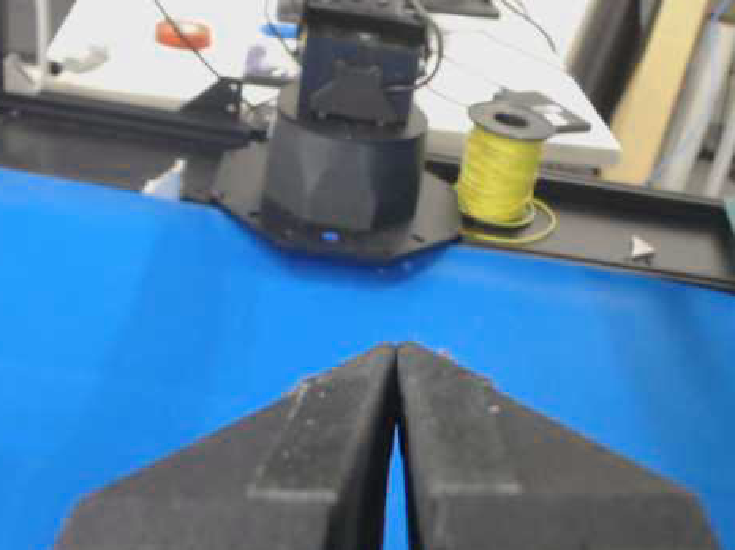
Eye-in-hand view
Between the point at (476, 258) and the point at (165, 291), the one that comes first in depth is the point at (165, 291).
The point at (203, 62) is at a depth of 42.9 inches.
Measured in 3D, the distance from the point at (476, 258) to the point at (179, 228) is 8.9 inches.
